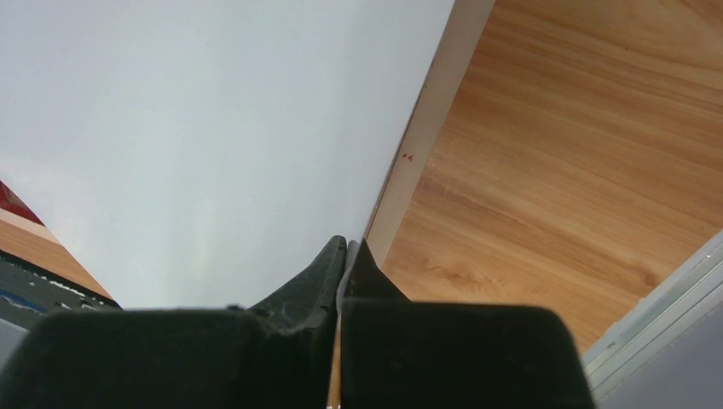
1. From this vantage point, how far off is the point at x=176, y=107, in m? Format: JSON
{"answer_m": 0.223}
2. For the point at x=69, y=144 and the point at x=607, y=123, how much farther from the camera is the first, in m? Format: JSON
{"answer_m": 0.085}
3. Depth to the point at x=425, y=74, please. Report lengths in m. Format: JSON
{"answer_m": 0.175}
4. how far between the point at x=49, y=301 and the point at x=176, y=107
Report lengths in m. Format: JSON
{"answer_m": 0.344}
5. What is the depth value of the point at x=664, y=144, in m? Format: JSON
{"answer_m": 0.173}
